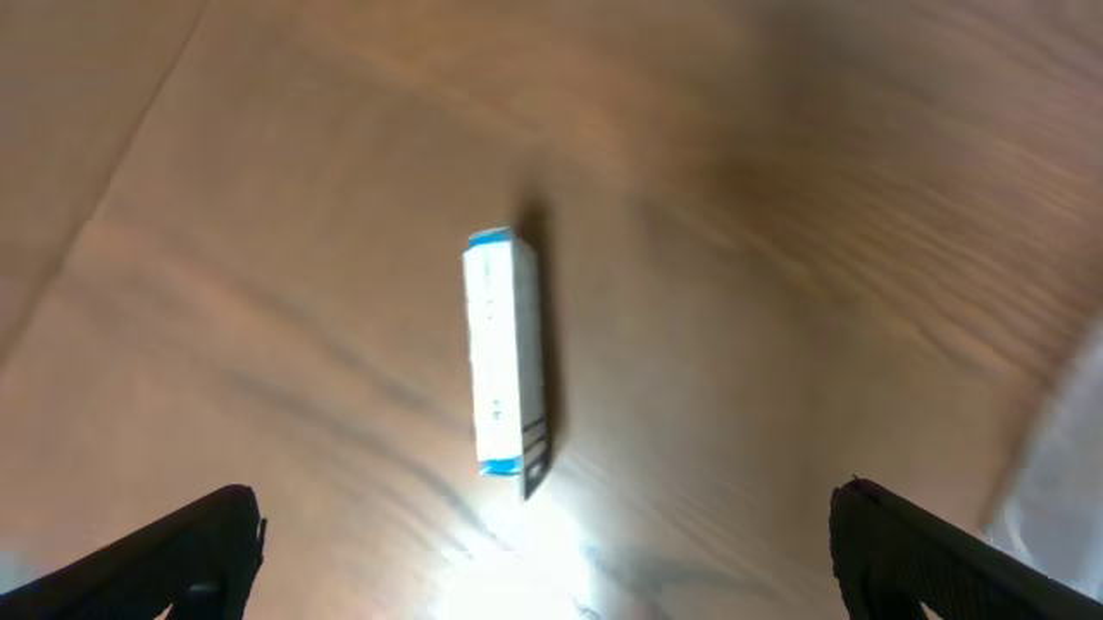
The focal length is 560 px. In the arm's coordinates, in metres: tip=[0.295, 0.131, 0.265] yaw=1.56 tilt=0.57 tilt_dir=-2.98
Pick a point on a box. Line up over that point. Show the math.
Box: at (502, 352)
Spot straight below the gripper: (598, 405)
Error right in the picture ≈ -0.049 m
Error up in the picture ≈ 0.031 m
Picture right, in the arm's axes = (cos(yaw), sin(yaw)) = (cos(1.56), sin(1.56)) = (0.011, 1.000)
Picture up, in the arm's axes = (-sin(yaw), cos(yaw)) = (-1.000, 0.011)
Move = error right · picture right + error up · picture up = -0.049 · (0.011, 1.000) + 0.031 · (-1.000, 0.011) = (-0.032, -0.049) m
Goal = tip + move = (0.295, 0.131) + (-0.032, -0.049) = (0.263, 0.082) m
Distance to move = √((-0.032)² + (-0.049)²) = 0.059 m
Lined up to begin with (within 0.02 m)? 0.059 ≥ 0.02, so no
